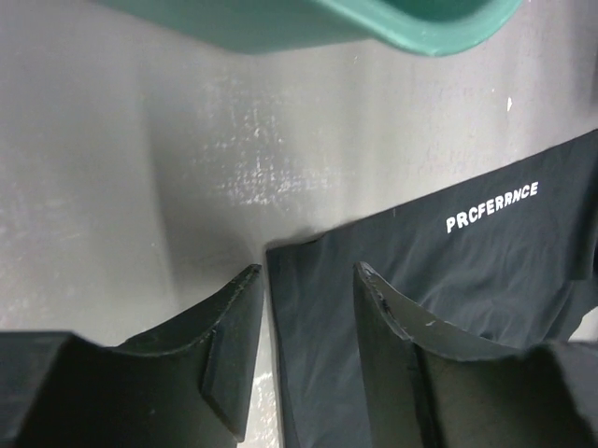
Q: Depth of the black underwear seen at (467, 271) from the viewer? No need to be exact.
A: Approximately 22 centimeters.
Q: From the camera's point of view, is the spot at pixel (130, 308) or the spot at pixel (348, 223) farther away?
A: The spot at pixel (348, 223) is further away.
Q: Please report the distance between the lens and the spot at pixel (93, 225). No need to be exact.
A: Estimated at 12 centimeters.
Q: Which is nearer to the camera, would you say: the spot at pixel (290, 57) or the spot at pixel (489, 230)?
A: The spot at pixel (290, 57), by the look of it.
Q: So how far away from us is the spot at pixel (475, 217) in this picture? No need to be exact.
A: 21 centimeters.
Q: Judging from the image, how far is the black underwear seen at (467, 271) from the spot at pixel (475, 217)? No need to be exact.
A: Approximately 3 centimeters.
